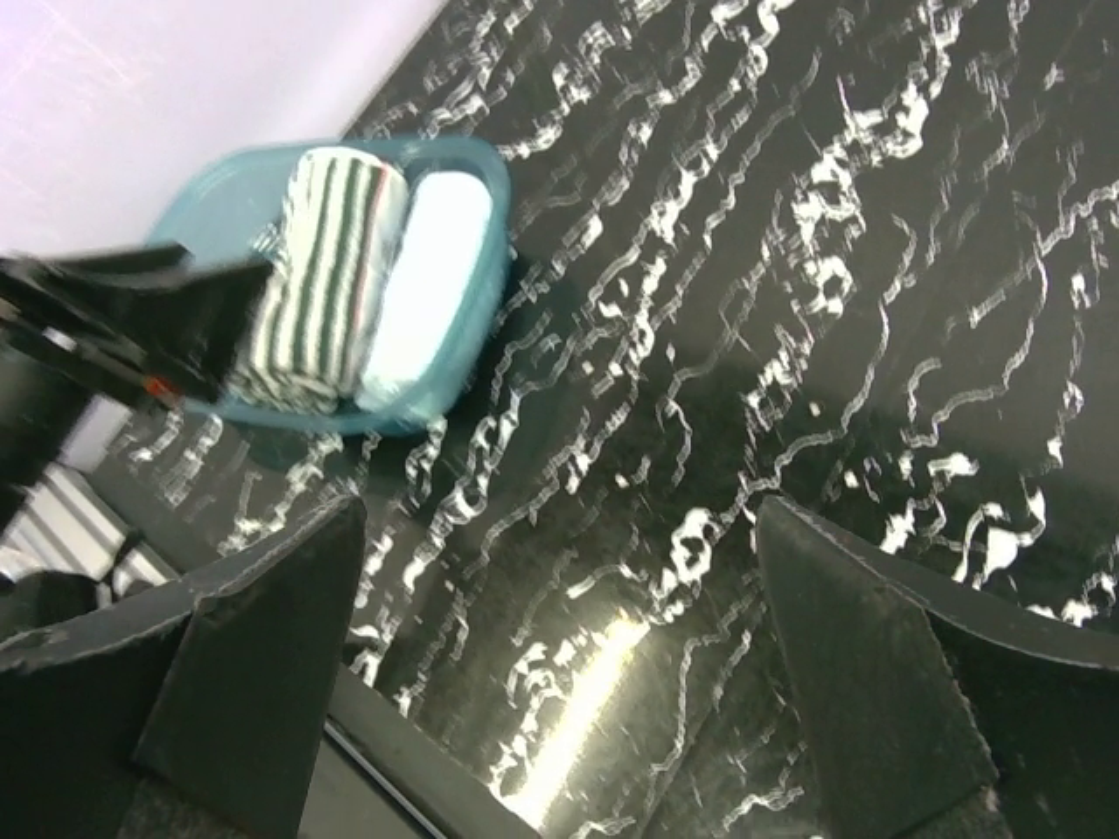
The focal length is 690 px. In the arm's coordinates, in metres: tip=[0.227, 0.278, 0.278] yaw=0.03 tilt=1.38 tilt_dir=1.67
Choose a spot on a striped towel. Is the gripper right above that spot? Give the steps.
Striped towel: pixel (333, 245)
Where the gripper would land: (744, 679)
Offset right in the image ≈ -0.233 m
Offset up in the image ≈ 0.292 m
Image right, in the arm's axes = (cos(yaw), sin(yaw)) = (cos(0.03), sin(0.03)) = (1.000, 0.030)
Image up, in the arm's axes = (-sin(yaw), cos(yaw)) = (-0.030, 1.000)
Move = offset right × image right + offset up × image up = -0.233 × (1.000, 0.030) + 0.292 × (-0.030, 1.000) = (-0.242, 0.285) m
Target = tip + move = (0.227, 0.278) + (-0.242, 0.285) = (-0.015, 0.563) m
Length of the move = √((-0.242)² + 0.285²) = 0.374 m
Lined up (within 0.02 m)? 0.374 ≥ 0.02, so no
